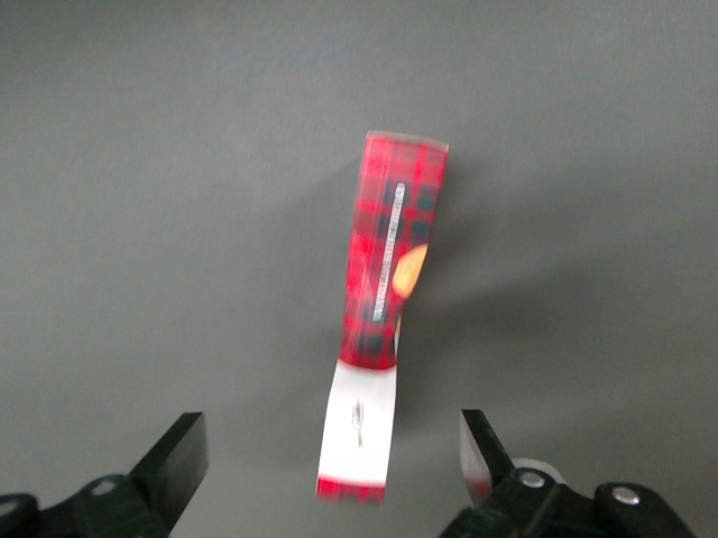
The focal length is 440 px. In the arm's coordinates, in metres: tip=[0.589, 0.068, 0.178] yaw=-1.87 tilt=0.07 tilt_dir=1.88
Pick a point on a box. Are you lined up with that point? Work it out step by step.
Box: pixel (387, 268)
Spot straight below the gripper: (346, 345)
Gap right in the picture ≈ 0.022 m
Gap up in the picture ≈ 0.043 m
Picture right, in the arm's axes = (cos(yaw), sin(yaw)) = (cos(-1.87), sin(-1.87)) = (-0.295, -0.956)
Picture up, in the arm's axes = (-sin(yaw), cos(yaw)) = (0.956, -0.295)
Move = gap right × picture right + gap up × picture up = 0.022 × (-0.295, -0.956) + 0.043 × (0.956, -0.295) = (0.035, -0.034) m
Target = tip + move = (0.589, 0.068) + (0.035, -0.034) = (0.624, 0.034) m
Length of the move = √(0.035² + (-0.034)²) = 0.049 m
Lined up (within 0.02 m)? 0.049 ≥ 0.02, so no
